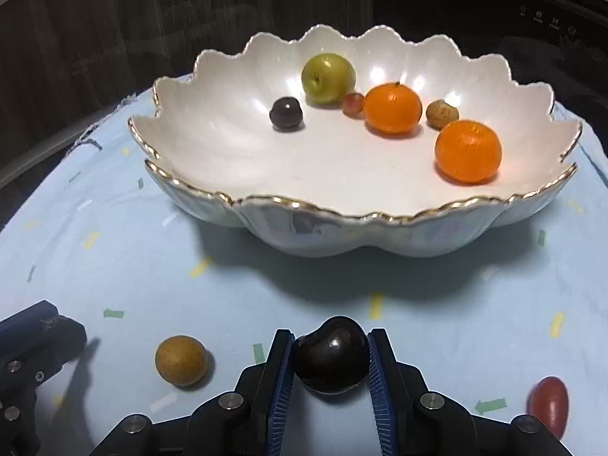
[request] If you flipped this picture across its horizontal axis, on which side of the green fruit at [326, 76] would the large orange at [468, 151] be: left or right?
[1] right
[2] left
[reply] 1
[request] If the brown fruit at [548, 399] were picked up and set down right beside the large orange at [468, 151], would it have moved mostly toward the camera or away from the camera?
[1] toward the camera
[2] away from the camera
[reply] 2
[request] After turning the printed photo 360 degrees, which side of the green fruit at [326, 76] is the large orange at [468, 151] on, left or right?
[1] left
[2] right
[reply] 2
